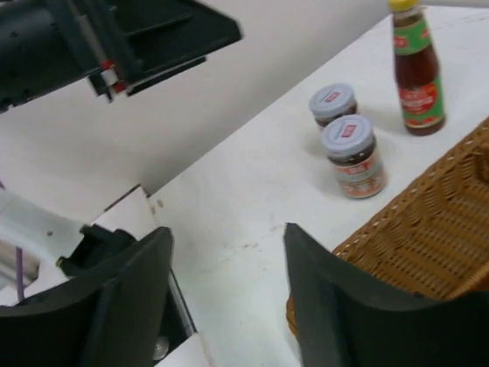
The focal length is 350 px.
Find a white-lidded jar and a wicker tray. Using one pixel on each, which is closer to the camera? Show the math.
White-lidded jar: pixel (349, 143), depth: about 39.6 cm
Wicker tray: pixel (443, 242), depth: about 35.9 cm
Compare the depths: 35.9 < 39.6
Closer: wicker tray
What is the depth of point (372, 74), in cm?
62.3
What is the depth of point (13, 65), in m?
0.203
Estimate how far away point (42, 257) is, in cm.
40.0
